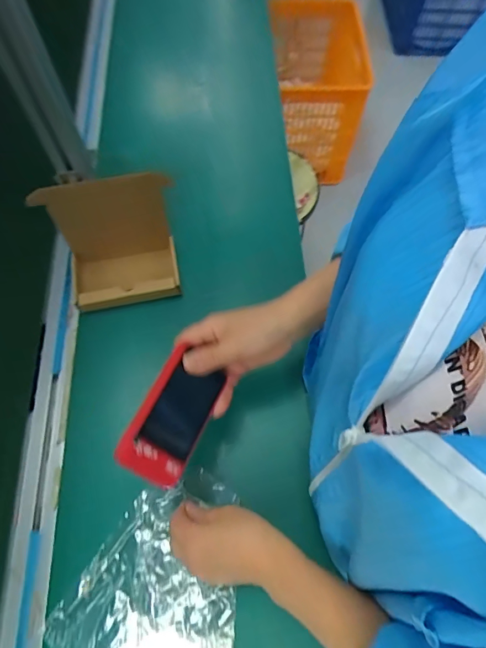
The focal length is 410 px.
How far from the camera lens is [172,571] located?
1.360ft

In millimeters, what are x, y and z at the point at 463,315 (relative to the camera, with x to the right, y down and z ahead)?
(93, -3, 173)

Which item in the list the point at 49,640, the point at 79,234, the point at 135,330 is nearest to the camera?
the point at 49,640

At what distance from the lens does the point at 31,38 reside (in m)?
0.405

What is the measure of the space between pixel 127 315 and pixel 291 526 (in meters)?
0.357

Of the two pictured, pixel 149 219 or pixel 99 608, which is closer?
pixel 99 608

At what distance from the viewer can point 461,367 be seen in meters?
0.182

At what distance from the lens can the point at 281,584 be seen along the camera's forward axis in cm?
32.5

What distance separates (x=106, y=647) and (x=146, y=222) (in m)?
0.462

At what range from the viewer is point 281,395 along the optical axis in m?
0.521

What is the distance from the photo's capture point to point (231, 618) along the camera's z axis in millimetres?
396

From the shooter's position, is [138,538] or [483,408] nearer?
[483,408]

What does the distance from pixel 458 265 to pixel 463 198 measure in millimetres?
33

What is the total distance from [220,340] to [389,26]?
8.324 ft

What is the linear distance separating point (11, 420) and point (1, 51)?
61.5 centimetres

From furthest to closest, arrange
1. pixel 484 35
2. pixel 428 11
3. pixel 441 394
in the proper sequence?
1. pixel 428 11
2. pixel 484 35
3. pixel 441 394

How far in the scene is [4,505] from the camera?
781mm

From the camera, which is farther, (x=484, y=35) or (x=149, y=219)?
(x=149, y=219)

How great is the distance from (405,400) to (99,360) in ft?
1.548

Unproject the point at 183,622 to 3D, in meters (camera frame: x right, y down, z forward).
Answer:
(-0.057, 0.285, 0.393)

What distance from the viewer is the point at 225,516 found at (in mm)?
379

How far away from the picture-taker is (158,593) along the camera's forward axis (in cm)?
40.6

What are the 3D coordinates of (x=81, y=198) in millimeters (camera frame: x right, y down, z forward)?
(-189, -146, 481)
